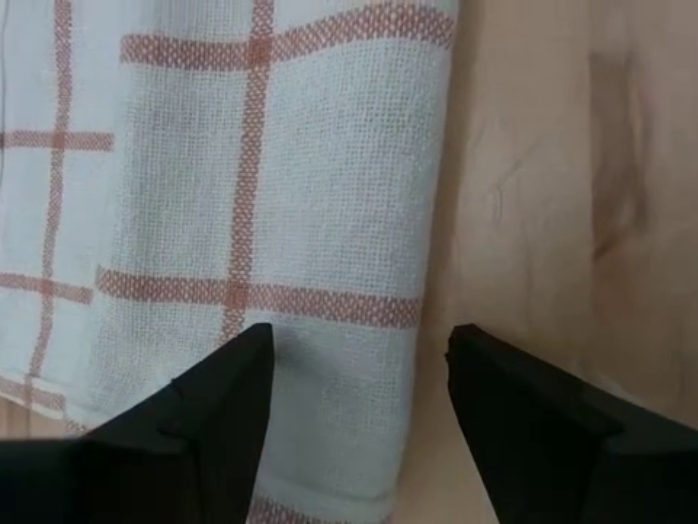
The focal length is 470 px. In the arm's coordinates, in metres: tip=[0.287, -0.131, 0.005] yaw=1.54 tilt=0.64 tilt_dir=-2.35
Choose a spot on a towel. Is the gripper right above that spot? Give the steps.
Towel: pixel (213, 153)
Going straight down, the gripper lands at: (365, 349)
Error right in the picture ≈ -0.039 m
Error up in the picture ≈ 0.050 m
Picture right, in the arm's axes = (cos(yaw), sin(yaw)) = (cos(1.54), sin(1.54)) = (0.031, 1.000)
Picture up, in the arm's axes = (-sin(yaw), cos(yaw)) = (-1.000, 0.031)
Move = error right × picture right + error up × picture up = -0.039 × (0.031, 1.000) + 0.050 × (-1.000, 0.031) = (-0.051, -0.037) m
Goal = tip + move = (0.287, -0.131) + (-0.051, -0.037) = (0.236, -0.168) m
Length of the move = √((-0.051)² + (-0.037)²) = 0.063 m
Lined up (within 0.02 m)? 0.063 ≥ 0.02, so no
